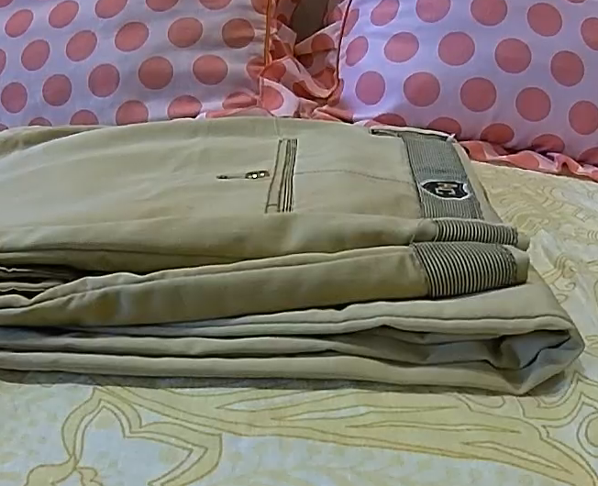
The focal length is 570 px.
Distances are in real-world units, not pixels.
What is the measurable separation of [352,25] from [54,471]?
451 millimetres

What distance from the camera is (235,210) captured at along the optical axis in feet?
0.755

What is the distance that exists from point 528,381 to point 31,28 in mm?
483

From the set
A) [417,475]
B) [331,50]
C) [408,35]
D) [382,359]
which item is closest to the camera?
[417,475]

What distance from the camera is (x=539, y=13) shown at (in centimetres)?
39.7

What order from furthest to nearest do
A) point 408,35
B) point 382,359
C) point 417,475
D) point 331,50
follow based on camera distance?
1. point 331,50
2. point 408,35
3. point 382,359
4. point 417,475

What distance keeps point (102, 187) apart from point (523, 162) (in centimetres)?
31.0

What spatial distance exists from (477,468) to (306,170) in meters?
0.189

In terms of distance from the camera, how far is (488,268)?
17.8 centimetres

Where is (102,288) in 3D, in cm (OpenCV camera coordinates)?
(-5.9, 1.2, 16.3)

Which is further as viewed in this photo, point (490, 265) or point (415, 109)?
point (415, 109)

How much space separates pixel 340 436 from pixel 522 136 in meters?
0.367

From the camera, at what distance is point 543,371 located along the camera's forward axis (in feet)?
0.508

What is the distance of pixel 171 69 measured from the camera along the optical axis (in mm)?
449

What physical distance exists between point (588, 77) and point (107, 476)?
0.438 meters

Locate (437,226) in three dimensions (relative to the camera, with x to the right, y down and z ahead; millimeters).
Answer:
(48, -7, 192)

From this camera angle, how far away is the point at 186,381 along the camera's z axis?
0.515ft

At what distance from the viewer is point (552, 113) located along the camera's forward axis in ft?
1.361

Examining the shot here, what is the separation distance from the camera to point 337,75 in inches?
19.36

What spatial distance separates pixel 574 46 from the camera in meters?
0.396

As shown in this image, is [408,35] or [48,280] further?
[408,35]

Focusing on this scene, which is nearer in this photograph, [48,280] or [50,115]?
[48,280]

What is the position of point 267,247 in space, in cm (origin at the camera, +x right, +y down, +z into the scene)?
(-1.0, 0.1, 18.1)
